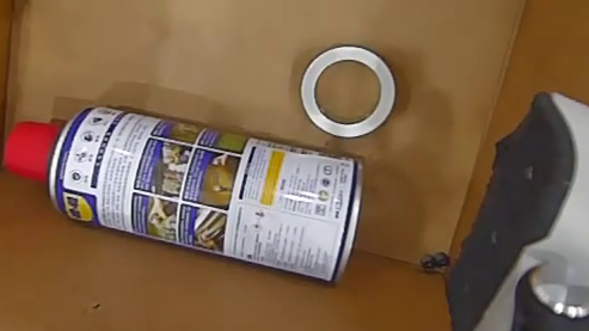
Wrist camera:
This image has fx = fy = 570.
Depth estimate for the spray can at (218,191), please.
That's 10.9in.
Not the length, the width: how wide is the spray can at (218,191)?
2.4in wide.
